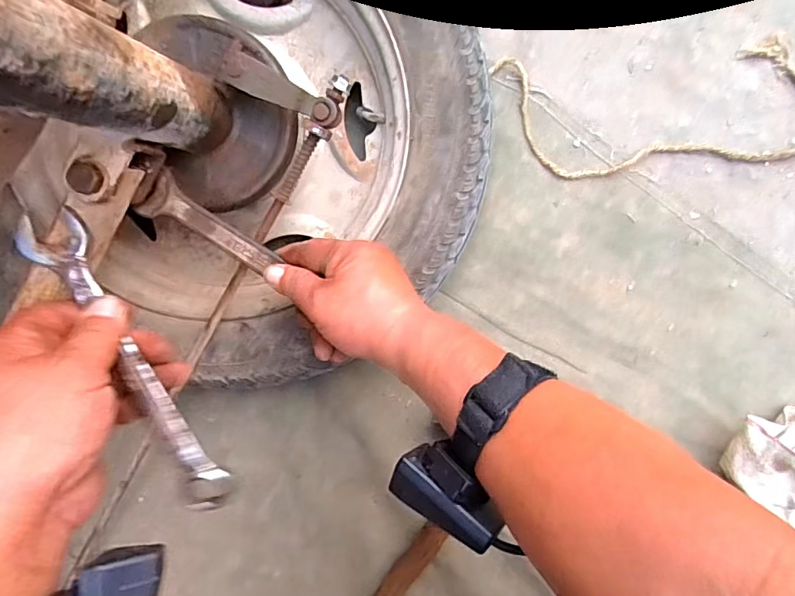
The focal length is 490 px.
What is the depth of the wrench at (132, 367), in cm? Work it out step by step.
Opposite edges: (24, 212), (223, 502)
Physical size parallel to the image plane: about 21.0 cm
Size in pixels = sqrt((223 - 24)^2 + (502 - 212)^2) = 352 px
Distance from the camera = focal length * physical size / size in pixels = 490 * 21.0 / 352 = 29.2 cm
